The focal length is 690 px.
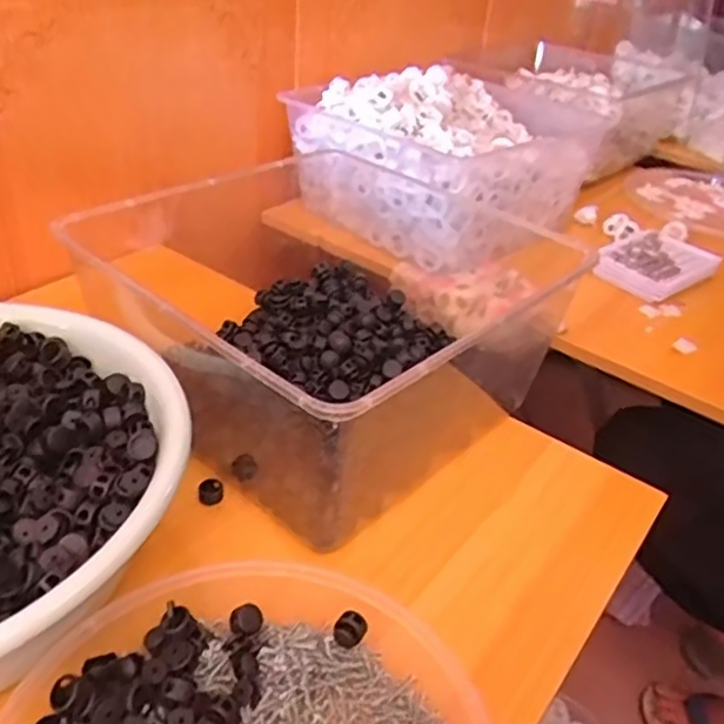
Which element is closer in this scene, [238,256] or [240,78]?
[240,78]

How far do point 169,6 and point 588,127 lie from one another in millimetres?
549

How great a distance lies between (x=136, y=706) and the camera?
342 mm

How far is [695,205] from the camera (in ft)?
3.338

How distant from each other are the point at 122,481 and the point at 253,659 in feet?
0.392

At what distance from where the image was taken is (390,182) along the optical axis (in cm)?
74.1

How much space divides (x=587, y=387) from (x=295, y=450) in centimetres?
66.8

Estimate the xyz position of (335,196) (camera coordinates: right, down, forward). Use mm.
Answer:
(-31, -193, 810)

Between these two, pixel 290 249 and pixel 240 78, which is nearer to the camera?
pixel 240 78

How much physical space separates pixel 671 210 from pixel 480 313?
451 millimetres

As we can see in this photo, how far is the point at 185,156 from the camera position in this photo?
80.5cm

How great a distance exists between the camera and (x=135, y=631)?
1.235 feet

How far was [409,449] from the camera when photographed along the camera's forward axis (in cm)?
53.2

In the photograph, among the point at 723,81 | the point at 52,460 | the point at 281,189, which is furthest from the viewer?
the point at 723,81

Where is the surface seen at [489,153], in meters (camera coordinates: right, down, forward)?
(0.136, -0.222, 0.738)

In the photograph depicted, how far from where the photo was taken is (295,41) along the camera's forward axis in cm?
82.6

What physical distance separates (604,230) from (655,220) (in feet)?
0.322

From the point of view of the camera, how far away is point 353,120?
75.7 centimetres

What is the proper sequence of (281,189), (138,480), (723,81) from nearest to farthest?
(138,480) → (281,189) → (723,81)

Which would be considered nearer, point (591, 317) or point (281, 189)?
point (591, 317)

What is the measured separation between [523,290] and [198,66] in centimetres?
43.1

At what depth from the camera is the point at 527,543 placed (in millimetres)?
472

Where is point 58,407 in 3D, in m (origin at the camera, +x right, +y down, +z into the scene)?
(-0.194, 0.029, 0.445)
